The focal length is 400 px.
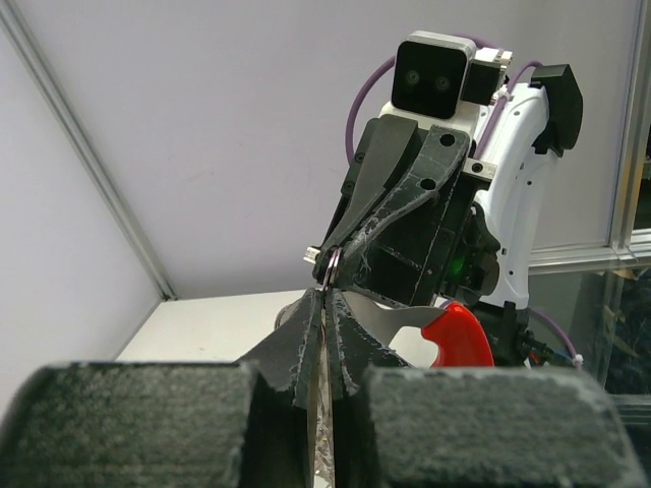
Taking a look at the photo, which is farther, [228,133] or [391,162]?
[228,133]

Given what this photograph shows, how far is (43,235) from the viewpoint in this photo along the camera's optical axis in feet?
2.45

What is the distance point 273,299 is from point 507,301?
0.52 m

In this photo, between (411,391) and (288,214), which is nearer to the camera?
(411,391)

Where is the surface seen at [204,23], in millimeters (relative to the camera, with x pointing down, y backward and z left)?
(-374, -659, 202)

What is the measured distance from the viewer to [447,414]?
0.03 metres

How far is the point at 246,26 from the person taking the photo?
0.65 metres

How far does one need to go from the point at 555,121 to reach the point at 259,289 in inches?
28.47

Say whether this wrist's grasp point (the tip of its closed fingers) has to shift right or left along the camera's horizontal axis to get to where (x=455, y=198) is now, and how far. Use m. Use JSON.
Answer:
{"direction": "right", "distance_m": 0.072}

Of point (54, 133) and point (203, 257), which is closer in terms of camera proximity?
point (54, 133)

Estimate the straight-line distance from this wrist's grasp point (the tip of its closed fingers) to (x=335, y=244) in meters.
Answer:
0.02

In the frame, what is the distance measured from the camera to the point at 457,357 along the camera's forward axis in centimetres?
17.6

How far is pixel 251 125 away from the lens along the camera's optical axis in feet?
2.45

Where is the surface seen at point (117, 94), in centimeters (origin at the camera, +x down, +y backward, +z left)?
(-29.9, -76.6, 40.5)

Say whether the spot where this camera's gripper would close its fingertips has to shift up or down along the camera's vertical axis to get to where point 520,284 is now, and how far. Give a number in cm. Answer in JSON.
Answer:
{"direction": "down", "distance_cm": 2.6}

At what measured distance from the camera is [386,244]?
0.19 m

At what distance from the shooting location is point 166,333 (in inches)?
34.04

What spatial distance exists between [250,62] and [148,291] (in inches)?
23.95

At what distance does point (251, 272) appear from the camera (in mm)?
952

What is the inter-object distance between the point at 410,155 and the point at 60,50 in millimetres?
822

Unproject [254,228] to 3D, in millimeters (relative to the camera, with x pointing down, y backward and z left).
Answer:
(-43, -877, 156)

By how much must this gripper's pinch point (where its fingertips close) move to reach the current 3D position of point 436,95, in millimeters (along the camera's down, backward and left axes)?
(-107, -81, -64)

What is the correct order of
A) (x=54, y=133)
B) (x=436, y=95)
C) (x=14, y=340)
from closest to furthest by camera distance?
(x=436, y=95) < (x=14, y=340) < (x=54, y=133)

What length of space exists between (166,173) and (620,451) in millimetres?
910

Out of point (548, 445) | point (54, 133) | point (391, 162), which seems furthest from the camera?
point (54, 133)

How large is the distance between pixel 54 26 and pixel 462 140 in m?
0.84

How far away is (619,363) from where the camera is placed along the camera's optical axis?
23.82 inches
